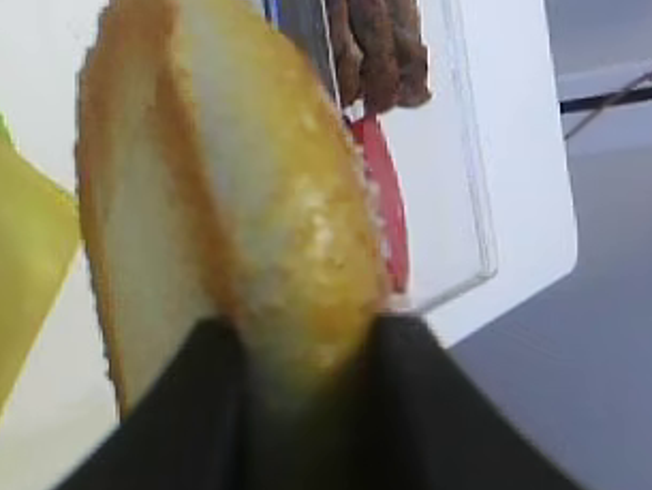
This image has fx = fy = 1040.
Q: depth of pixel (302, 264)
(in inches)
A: 4.2 inches
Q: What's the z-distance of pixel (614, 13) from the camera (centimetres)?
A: 168.2 centimetres
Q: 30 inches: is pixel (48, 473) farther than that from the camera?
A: no
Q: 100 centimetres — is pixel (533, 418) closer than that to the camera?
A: no
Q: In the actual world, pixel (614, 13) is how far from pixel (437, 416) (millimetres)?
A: 1697 millimetres
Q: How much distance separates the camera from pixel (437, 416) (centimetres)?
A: 9.3 centimetres
